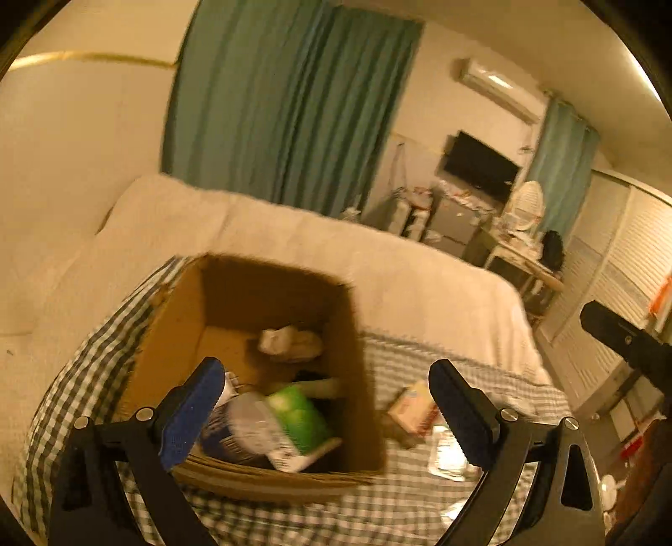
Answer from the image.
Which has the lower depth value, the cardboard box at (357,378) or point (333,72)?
The cardboard box at (357,378)
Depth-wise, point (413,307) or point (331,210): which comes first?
Point (413,307)
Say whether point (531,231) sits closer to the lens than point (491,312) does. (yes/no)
No
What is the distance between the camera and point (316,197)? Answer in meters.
~2.46 metres
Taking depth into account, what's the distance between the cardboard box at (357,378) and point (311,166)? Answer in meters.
~2.38 metres
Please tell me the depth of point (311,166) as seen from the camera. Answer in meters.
~2.29 metres
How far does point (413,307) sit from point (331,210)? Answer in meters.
~2.08 metres
